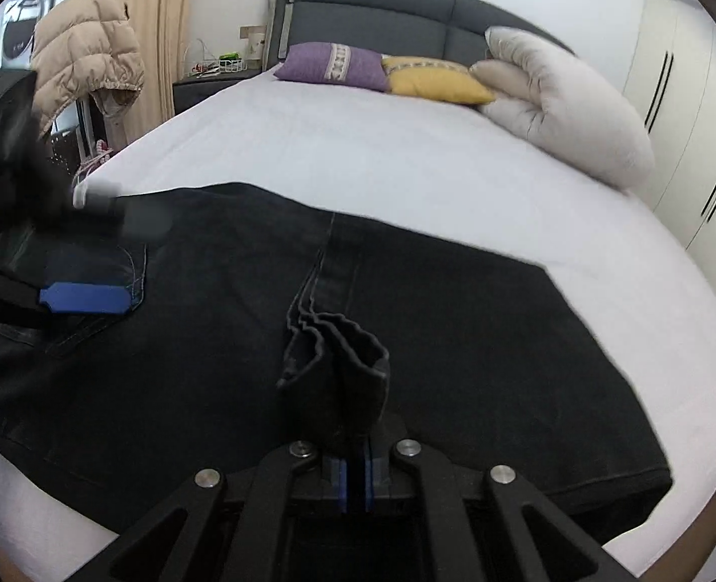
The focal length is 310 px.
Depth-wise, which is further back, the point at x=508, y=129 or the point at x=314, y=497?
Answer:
the point at x=508, y=129
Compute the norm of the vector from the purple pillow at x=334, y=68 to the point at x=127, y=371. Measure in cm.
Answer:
roughly 120.9 centimeters
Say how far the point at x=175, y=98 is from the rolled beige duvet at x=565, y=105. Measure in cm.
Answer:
roughly 202.1 centimeters
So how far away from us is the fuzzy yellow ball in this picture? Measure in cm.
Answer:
can't see any fuzzy yellow ball
